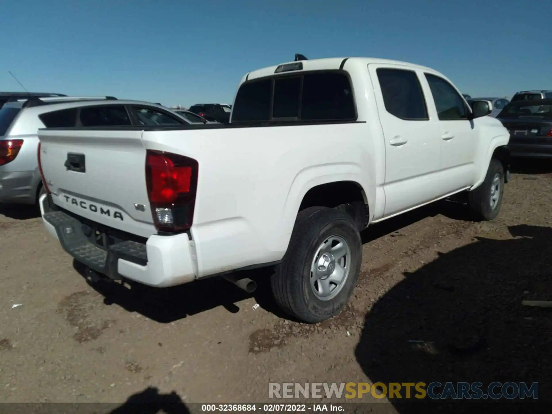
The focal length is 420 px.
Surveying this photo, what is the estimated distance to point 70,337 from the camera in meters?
3.22

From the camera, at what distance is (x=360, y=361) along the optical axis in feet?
9.27

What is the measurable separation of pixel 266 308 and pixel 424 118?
2.42 m

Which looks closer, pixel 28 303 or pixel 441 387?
pixel 441 387

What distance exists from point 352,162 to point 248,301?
1.53 m

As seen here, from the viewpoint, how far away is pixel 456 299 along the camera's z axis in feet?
11.7

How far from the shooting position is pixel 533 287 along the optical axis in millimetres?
3711

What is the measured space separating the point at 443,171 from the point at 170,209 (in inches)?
129

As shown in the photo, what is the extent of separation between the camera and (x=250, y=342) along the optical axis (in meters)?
3.10

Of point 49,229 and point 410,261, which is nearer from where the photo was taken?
point 49,229

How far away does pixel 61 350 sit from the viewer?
3.06 m

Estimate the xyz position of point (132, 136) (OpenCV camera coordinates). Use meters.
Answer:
(-0.79, -0.39, 2.32)

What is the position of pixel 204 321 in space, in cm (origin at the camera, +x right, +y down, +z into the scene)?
(-58, 93, 343)

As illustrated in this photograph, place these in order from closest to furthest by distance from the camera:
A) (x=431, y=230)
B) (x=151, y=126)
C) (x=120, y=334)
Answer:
(x=151, y=126) < (x=120, y=334) < (x=431, y=230)

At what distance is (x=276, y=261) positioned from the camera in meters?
2.81

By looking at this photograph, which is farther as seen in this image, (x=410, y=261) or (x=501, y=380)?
(x=410, y=261)

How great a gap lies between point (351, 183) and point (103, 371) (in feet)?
7.35

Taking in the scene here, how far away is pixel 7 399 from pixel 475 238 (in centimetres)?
483

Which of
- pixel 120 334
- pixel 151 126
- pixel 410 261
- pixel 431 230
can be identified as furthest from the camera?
pixel 431 230

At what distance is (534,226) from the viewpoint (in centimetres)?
542

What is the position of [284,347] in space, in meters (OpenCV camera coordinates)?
(0.06, 1.01, 3.04)

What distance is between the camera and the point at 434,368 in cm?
271

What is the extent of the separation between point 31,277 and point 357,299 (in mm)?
3278
